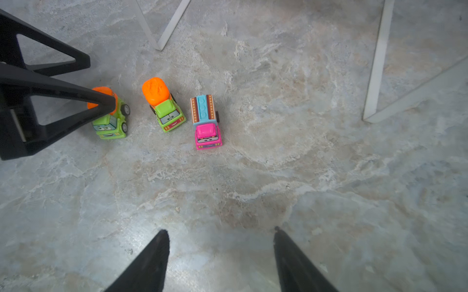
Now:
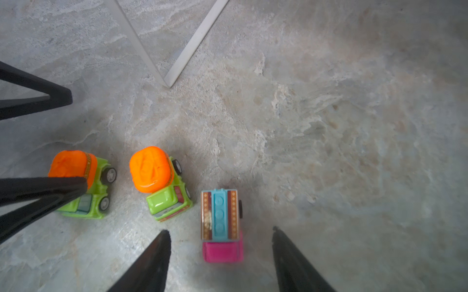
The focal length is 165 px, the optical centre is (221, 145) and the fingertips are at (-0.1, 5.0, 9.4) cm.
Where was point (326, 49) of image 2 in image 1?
[268, 14]
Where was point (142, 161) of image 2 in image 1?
[150, 84]
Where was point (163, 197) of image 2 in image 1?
[166, 106]
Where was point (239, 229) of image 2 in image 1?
[215, 117]
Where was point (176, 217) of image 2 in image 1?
[176, 130]
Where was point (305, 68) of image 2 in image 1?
[255, 28]
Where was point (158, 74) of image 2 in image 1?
[154, 39]
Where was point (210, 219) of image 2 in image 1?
[197, 111]
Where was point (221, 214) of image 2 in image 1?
[203, 107]
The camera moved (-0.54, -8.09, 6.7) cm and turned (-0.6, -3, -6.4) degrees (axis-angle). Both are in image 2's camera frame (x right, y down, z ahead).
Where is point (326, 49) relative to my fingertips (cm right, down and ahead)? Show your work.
In image 1: (268, 14)
Lens distortion: small, but non-square pixels can throw off triangulation
Depth ≈ 16.9 cm
Right of the camera ≈ 10.8 cm
Down from the camera ≈ -9.3 cm
From the fingertips = (right, down, depth) − fingertips = (10.8, -9.3, 16.9) − (-0.1, 5.0, 9.4) = (10.9, -14.3, 7.5) cm
Is that point where the fingertips would close? no
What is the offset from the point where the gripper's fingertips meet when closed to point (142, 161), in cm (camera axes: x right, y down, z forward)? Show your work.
In image 1: (150, 84)
Lens distortion: small, but non-square pixels can throw off triangulation
Depth ≈ 11.4 cm
Right of the camera = (x − centre x) × depth ÷ focal length = (142 − 221) × 11.4 ÷ 165 = -5.5 cm
Down from the camera = (y − centre y) × depth ÷ focal length = (161 − 145) × 11.4 ÷ 165 = 1.1 cm
From the fingertips = (right, down, depth) − fingertips = (-5.5, 1.1, 11.4) − (-0.1, 5.0, 9.4) = (-5.4, -3.9, 2.0) cm
Is that point where the fingertips would close? no
